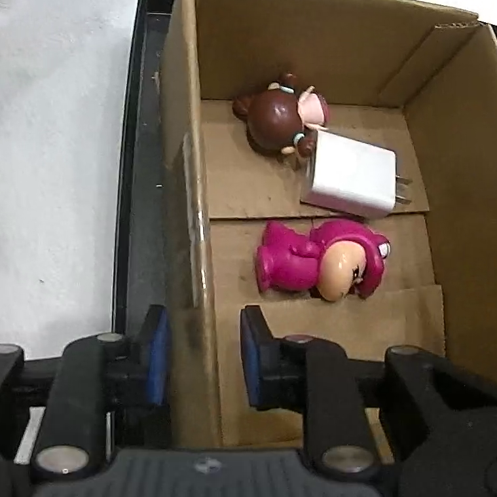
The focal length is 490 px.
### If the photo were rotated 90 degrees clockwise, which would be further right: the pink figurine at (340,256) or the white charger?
the white charger

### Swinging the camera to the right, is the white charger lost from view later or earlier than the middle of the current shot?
later

